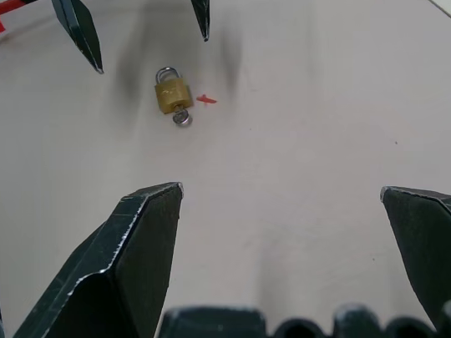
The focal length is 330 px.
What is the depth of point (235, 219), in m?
0.202
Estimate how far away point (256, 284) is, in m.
0.183
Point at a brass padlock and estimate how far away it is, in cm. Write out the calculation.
Position in the image: (174, 98)
Edges: (158, 102), (188, 91)
Size in the image = √((188 − 158)² + (102 − 91)²) = 32 px
Physical size ≈ 2.4 cm
Depth = focal length × physical size ÷ size in the image = 330 × 2.4 ÷ 32 = 24.8 cm
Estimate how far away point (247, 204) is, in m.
0.207
